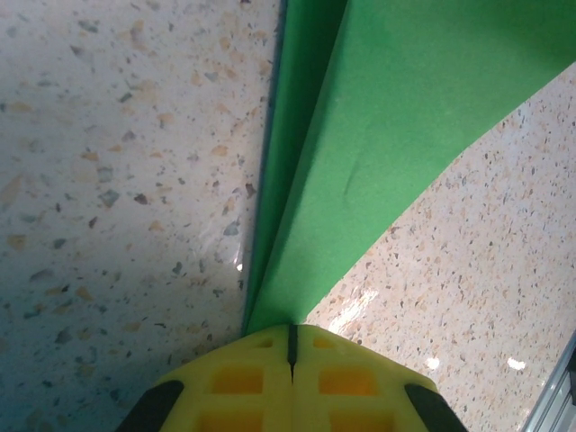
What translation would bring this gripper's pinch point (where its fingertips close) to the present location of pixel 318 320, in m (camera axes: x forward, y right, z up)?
(0.008, 0.007, 0.004)

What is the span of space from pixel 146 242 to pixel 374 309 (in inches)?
3.02

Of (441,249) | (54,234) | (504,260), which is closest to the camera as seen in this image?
(54,234)

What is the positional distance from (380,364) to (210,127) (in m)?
0.06

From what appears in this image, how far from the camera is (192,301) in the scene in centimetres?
7.7

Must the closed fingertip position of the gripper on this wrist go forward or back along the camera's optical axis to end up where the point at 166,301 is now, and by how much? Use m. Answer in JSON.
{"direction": "back", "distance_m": 0.019}

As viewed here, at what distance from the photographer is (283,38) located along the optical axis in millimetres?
80

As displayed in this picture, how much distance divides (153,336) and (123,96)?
0.05 meters

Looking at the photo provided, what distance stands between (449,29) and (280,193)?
0.175 ft

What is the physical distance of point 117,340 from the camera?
70 millimetres

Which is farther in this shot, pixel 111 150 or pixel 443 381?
pixel 443 381

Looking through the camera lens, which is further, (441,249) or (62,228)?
(441,249)

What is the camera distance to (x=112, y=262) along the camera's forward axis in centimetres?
6.7

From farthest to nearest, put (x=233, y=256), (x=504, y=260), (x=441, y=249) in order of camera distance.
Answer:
(x=504, y=260)
(x=441, y=249)
(x=233, y=256)

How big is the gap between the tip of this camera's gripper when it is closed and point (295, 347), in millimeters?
18

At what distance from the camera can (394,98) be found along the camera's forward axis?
0.268 feet

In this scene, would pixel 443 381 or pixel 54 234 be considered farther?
pixel 443 381

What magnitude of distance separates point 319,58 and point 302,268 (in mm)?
51

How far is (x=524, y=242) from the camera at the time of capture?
6.92 inches

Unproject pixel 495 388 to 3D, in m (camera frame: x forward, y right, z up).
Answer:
(0.184, 0.110, -0.092)

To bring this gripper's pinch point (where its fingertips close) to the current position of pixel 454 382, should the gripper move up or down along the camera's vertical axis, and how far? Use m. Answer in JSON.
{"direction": "down", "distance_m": 0.041}

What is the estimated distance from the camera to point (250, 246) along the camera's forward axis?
0.276 ft

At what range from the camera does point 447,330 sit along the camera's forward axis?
0.474 feet

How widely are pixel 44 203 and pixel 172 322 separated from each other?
3.4cm

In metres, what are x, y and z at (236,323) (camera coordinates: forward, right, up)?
(0.085, -0.013, -0.026)

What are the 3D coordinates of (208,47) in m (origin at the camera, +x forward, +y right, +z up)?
(0.071, -0.016, 0.034)

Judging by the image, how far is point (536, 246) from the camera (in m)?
0.19
